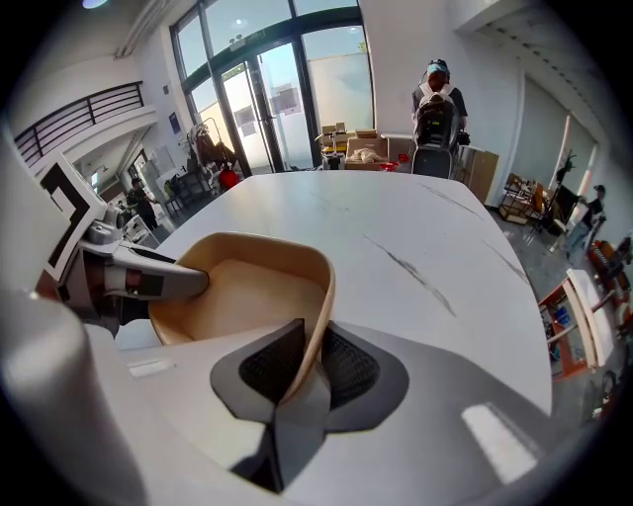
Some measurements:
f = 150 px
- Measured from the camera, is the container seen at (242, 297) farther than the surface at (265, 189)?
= No.
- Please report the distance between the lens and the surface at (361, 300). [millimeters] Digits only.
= 131
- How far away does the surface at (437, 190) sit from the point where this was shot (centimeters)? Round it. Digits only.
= 25
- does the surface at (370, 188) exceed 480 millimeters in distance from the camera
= No.
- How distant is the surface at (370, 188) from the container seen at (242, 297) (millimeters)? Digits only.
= 295
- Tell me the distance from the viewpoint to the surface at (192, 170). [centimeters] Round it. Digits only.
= 246
